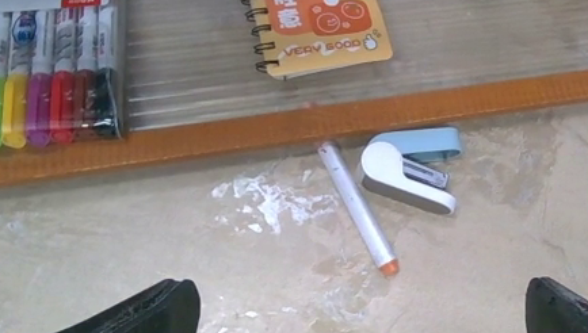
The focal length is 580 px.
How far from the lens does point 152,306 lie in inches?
4.89

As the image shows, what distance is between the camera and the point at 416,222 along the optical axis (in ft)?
1.210

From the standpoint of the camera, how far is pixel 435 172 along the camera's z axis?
357mm

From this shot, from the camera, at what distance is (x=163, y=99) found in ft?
1.248

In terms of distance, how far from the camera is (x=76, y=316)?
0.357 meters

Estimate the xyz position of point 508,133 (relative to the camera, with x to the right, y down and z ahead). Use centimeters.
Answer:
(14.8, -2.3, 38.5)

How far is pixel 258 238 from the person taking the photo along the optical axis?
368 mm

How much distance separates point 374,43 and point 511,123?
111 mm

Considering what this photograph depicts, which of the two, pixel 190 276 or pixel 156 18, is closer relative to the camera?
pixel 190 276

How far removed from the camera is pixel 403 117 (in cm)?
35.9

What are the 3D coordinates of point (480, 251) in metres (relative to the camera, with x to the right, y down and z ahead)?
(0.121, 0.055, 0.363)

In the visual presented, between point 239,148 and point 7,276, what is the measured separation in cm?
15.3

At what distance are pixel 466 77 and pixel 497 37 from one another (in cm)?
4.0

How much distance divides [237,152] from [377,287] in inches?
4.68

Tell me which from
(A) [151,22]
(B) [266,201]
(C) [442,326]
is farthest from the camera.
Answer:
(A) [151,22]

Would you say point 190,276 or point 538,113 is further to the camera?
point 538,113

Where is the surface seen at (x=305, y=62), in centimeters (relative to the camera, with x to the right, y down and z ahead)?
(0.8, -6.3, 36.5)

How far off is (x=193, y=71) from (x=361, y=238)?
0.150m

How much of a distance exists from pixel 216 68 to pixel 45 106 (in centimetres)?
9.9

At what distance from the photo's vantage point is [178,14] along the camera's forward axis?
0.401 metres

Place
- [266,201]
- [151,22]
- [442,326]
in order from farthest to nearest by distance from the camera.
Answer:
1. [151,22]
2. [266,201]
3. [442,326]

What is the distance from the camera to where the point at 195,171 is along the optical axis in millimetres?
381
